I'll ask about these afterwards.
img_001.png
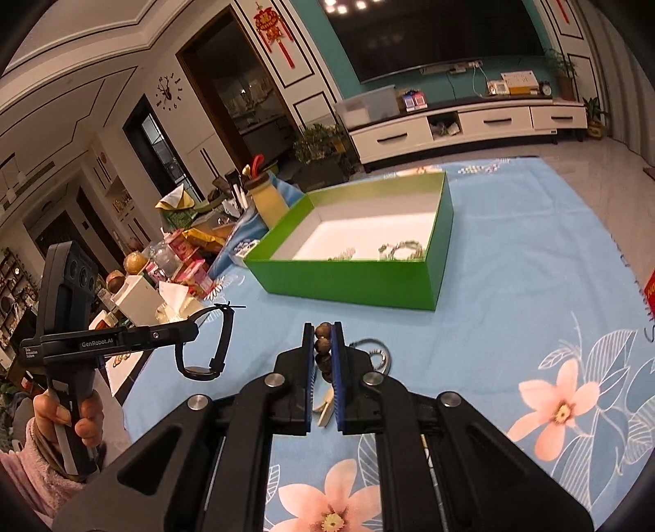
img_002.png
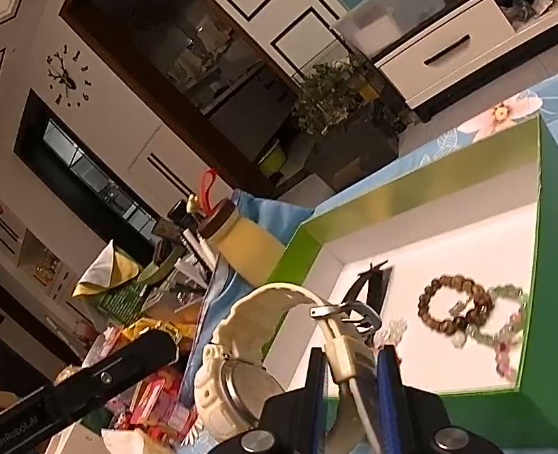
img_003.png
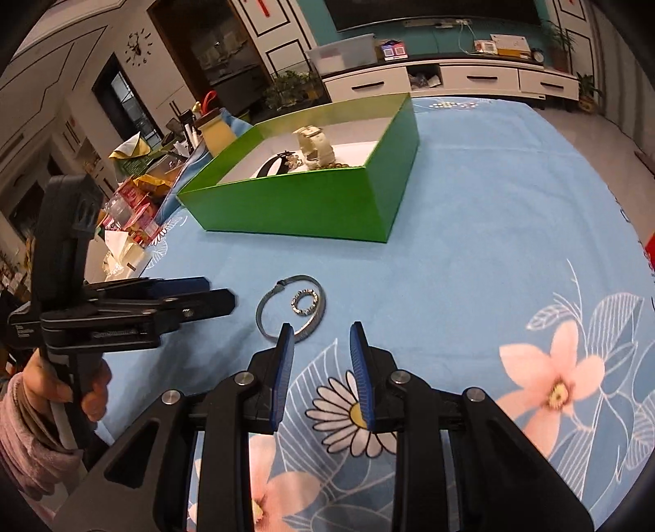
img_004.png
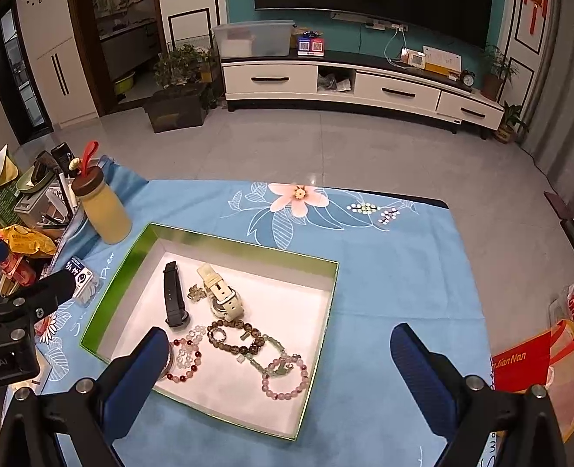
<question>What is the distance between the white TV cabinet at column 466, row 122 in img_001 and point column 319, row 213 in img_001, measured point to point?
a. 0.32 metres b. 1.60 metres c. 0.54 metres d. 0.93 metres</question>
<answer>b</answer>
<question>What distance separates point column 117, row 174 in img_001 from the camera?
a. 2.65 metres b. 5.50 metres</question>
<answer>a</answer>
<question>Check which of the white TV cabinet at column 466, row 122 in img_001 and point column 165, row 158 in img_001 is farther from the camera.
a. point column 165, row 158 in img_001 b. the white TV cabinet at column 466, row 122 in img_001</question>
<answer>a</answer>
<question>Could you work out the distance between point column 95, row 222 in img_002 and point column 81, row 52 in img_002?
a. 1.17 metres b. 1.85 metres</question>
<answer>b</answer>
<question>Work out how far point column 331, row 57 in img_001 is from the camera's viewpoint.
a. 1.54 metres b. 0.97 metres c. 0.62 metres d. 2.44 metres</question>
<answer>a</answer>
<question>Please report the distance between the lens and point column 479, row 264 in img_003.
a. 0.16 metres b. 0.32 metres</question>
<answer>a</answer>
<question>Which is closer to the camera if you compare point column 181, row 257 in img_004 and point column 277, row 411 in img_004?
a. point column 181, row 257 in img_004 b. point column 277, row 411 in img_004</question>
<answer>b</answer>
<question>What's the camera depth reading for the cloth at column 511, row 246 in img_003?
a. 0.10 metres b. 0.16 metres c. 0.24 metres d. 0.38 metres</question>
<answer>b</answer>
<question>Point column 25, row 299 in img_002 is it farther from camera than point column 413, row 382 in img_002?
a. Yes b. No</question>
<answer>a</answer>
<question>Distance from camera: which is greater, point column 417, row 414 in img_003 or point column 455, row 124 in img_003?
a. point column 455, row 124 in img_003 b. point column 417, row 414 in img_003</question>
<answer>a</answer>
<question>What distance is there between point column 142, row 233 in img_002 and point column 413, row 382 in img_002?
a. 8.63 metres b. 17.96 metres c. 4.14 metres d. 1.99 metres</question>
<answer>c</answer>
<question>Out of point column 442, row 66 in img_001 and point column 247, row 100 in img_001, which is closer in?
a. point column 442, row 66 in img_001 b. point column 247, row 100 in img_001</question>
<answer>a</answer>
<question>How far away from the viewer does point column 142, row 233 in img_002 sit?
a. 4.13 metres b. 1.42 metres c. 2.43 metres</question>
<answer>a</answer>
